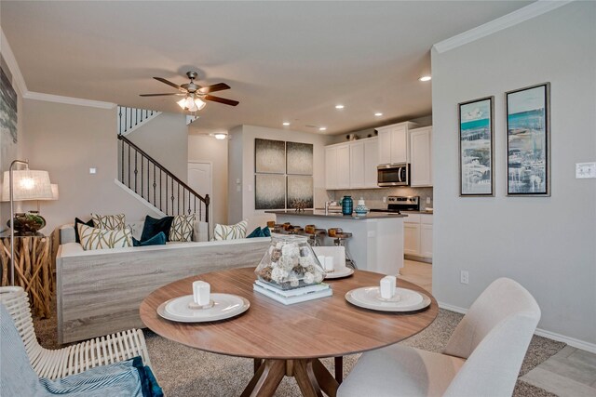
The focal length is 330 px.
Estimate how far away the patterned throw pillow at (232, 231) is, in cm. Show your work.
Edges: (213, 232), (247, 228)
Actual span ≈ 32.9 cm
Span in the image = sqrt((247 - 213)^2 + (232 - 228)^2) = 34 px
Depth = focal length * actual span / span in the image = 330 * 32.9 / 34 = 319.3 cm
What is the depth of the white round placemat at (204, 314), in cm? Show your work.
Edges: (156, 311), (250, 304)
Actual span ≈ 34.8 cm
Span in the image = sqrt((250 - 156)^2 + (311 - 304)^2) = 94 px
Depth = focal length * actual span / span in the image = 330 * 34.8 / 94 = 122.2 cm
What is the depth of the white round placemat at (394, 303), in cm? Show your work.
Edges: (344, 298), (430, 300)
Actual span ≈ 34.5 cm
Span in the image = sqrt((430 - 344)^2 + (300 - 298)^2) = 86 px
Depth = focal length * actual span / span in the image = 330 * 34.5 / 86 = 132.4 cm
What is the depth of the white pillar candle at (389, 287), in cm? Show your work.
Edges: (388, 275), (388, 299)
Actual span ≈ 9.8 cm
Span in the image = 299 - 275 = 24 px
Depth = focal length * actual span / span in the image = 330 * 9.8 / 24 = 134.8 cm
